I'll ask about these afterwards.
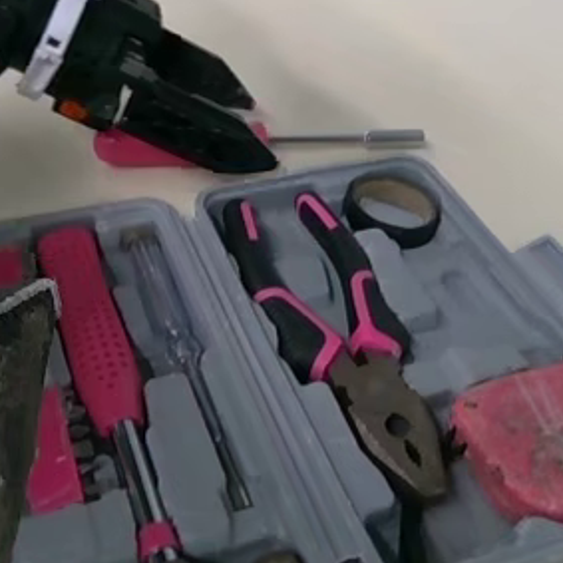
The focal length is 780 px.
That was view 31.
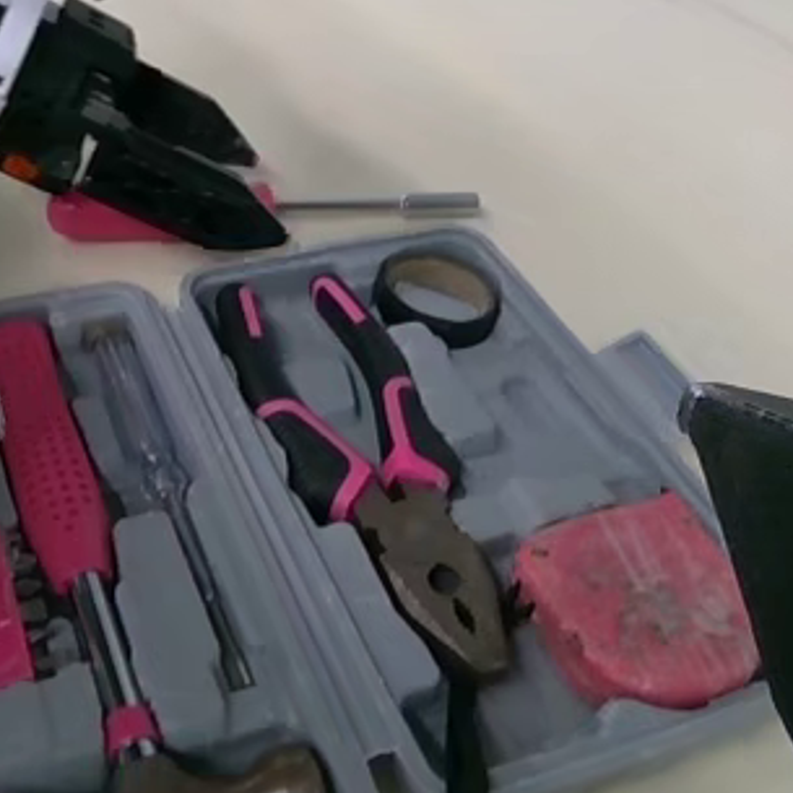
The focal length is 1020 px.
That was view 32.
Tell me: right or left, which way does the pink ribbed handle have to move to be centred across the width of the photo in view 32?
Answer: right
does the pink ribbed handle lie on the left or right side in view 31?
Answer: left
